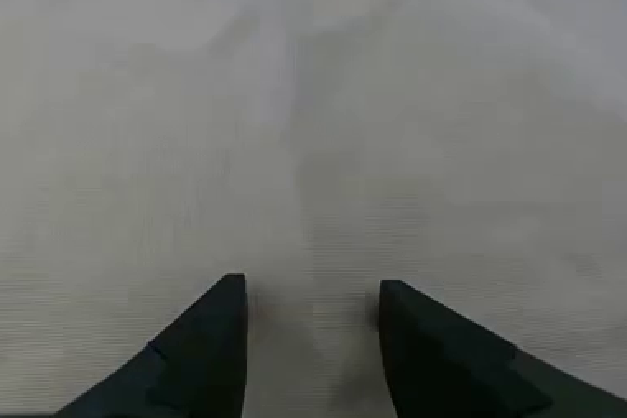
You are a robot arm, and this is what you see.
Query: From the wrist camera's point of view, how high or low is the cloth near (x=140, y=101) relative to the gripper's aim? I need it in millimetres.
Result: up: 36
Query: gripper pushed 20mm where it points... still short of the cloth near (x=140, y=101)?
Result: yes
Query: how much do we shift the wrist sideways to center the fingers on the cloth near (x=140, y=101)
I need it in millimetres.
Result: left: 39
